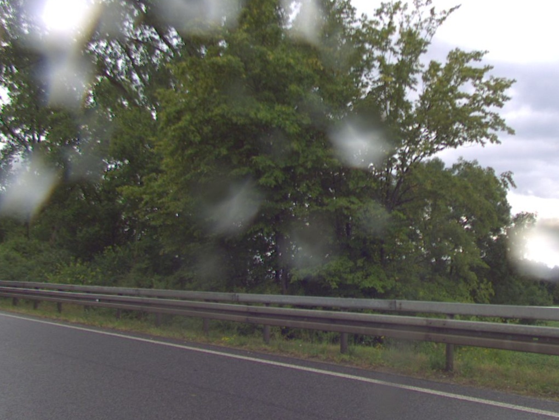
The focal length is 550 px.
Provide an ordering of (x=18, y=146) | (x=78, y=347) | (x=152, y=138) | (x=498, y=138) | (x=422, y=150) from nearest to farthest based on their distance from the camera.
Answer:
(x=78, y=347) < (x=422, y=150) < (x=498, y=138) < (x=152, y=138) < (x=18, y=146)

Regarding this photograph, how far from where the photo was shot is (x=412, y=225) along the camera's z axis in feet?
45.6

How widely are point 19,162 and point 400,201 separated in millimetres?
46063

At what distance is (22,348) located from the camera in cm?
1026

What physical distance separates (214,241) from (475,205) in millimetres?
7121

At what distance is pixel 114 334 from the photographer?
12024 millimetres

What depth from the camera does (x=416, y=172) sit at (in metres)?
12.4

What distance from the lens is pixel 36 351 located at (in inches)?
386

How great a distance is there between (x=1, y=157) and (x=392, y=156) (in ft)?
152

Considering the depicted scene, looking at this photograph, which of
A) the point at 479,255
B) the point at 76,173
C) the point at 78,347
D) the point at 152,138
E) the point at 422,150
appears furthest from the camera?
the point at 76,173

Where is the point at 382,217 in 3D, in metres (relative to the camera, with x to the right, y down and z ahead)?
(2.36, 0.16, 12.25)

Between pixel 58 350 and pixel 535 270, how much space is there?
2701 centimetres

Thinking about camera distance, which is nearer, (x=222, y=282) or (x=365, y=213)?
(x=365, y=213)

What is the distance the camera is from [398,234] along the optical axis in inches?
503

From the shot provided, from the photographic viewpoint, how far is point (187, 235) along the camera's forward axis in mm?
17639

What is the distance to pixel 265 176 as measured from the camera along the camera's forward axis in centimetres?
1300

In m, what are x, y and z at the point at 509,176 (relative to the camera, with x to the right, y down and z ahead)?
(5.82, -0.85, 13.32)

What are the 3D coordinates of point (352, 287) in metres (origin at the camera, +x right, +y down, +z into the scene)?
(1.85, 1.87, 13.47)

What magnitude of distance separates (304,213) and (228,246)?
405 cm

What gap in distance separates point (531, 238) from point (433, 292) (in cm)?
1852

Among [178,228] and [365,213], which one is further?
[178,228]

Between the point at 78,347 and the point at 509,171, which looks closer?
the point at 78,347

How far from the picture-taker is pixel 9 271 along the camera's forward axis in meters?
27.7
